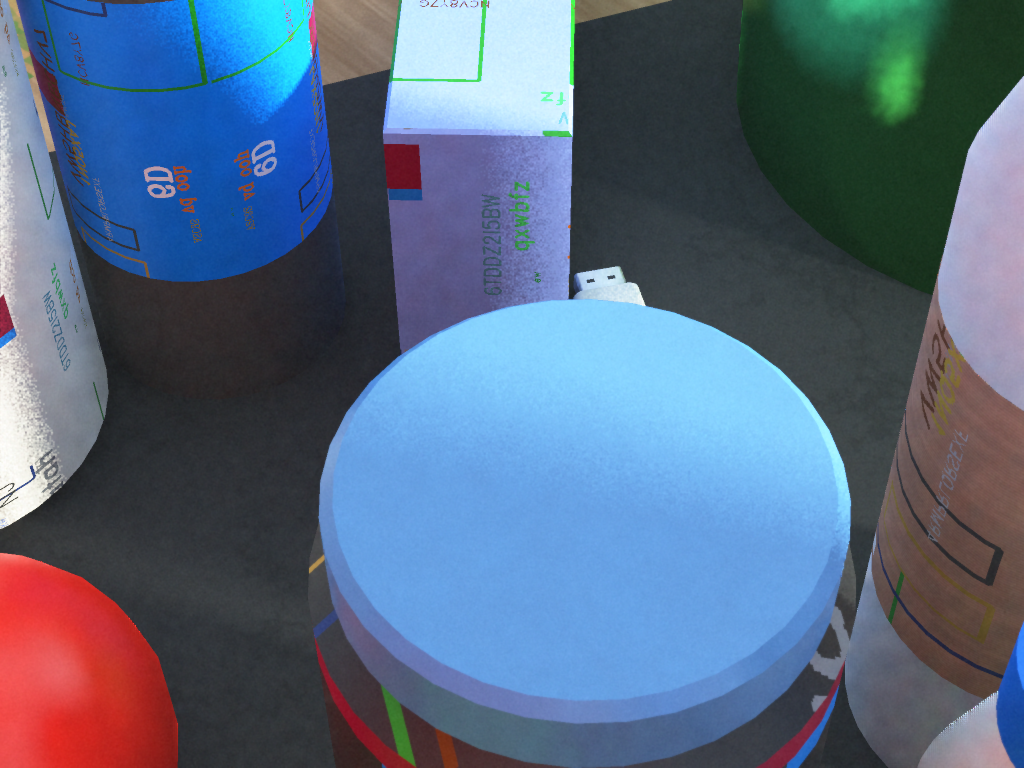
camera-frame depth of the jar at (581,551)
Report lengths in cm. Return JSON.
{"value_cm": 23.7}
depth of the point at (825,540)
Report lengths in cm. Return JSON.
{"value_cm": 23.8}
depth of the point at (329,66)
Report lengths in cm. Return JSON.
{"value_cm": 51.1}
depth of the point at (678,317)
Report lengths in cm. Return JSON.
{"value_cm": 26.5}
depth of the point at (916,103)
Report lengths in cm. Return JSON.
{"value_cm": 41.2}
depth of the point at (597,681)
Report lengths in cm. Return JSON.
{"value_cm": 22.4}
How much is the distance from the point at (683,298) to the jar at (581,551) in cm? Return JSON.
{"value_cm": 22.0}
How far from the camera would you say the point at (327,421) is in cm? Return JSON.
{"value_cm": 42.5}
